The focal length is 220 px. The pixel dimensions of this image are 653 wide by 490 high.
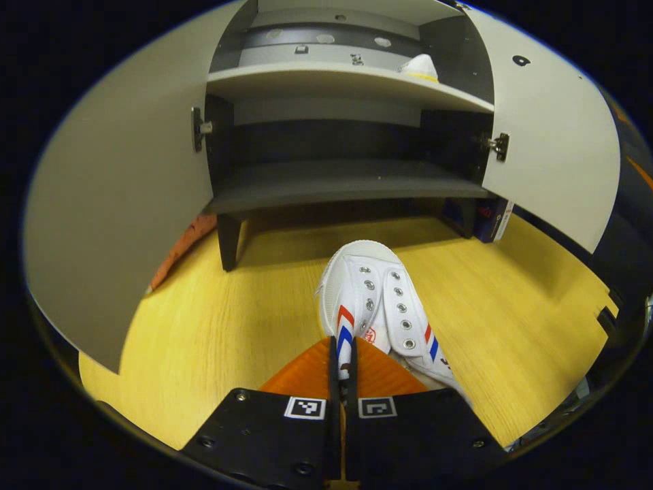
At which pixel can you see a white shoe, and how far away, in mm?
(384, 306), 161 mm

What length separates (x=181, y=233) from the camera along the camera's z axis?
0.502ft

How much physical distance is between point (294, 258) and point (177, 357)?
0.228 m

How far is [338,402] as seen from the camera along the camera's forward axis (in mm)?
68

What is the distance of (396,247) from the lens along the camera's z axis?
1.117ft

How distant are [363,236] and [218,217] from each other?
0.237 metres

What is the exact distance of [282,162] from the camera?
41.3 cm

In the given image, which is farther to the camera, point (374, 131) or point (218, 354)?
point (374, 131)

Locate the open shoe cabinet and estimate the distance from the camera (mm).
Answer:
(343, 184), 274 mm

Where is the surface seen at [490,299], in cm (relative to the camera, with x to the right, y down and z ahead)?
(22.4, 8.5, 22.8)

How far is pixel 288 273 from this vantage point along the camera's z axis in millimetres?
292

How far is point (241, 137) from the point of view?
0.395m

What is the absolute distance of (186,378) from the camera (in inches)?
5.72

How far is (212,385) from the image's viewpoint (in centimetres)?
14.5

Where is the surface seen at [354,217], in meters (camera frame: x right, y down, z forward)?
(0.055, -0.063, 0.431)

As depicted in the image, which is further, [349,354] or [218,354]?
[218,354]

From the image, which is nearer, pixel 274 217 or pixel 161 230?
pixel 161 230

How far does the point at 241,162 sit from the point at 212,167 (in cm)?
21.8

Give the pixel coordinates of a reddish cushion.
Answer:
(180, 243)

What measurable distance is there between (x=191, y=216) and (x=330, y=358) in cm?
17.5

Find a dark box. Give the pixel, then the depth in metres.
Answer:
(494, 216), 0.316 metres
